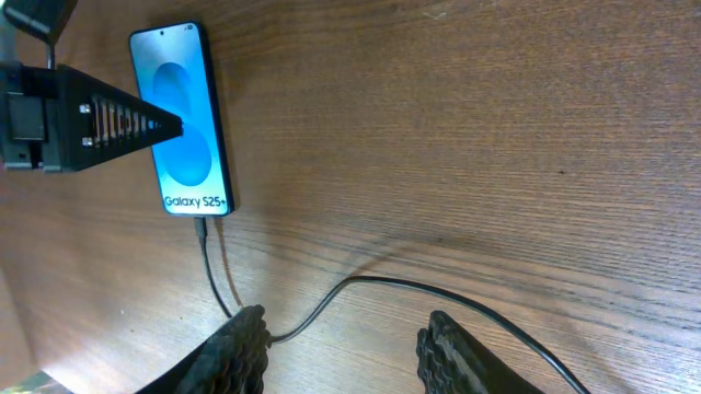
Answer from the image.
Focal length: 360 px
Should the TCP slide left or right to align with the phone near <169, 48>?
Confirmed: left.
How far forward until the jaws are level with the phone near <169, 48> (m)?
Approx. 0.241 m.
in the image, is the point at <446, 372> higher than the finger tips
No.
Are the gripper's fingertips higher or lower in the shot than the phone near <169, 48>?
In the shot, the gripper's fingertips appear lower than the phone near <169, 48>.
